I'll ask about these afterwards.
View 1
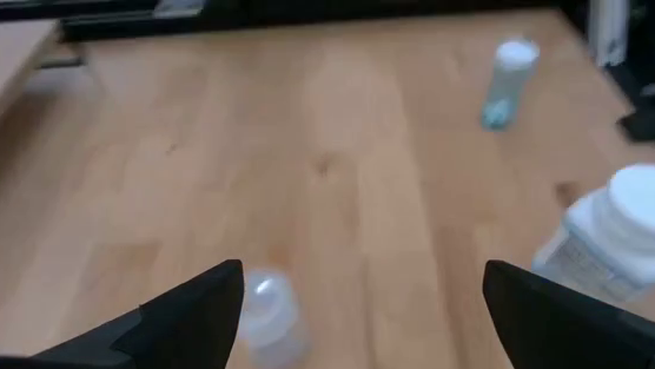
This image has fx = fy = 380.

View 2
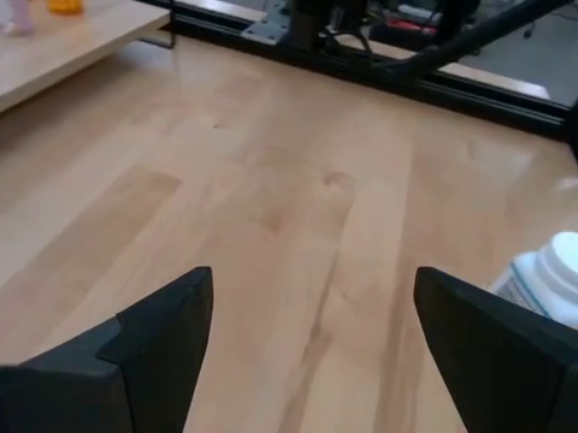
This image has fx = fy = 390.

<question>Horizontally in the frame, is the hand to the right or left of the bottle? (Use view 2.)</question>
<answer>Left</answer>
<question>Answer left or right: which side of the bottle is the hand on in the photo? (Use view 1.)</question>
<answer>Left</answer>
